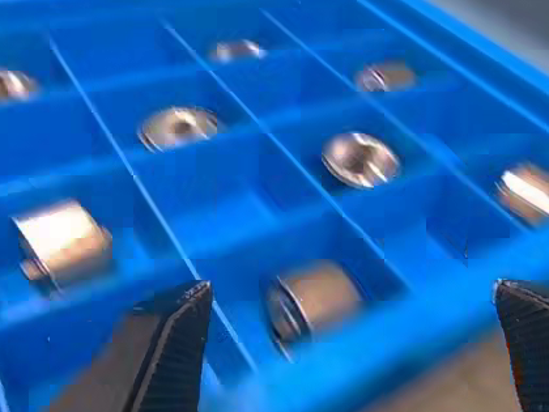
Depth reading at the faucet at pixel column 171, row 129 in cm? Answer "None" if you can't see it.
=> None
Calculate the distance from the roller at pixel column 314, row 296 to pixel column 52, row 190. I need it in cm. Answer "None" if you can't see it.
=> 9.6
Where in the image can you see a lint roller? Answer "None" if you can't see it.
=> None
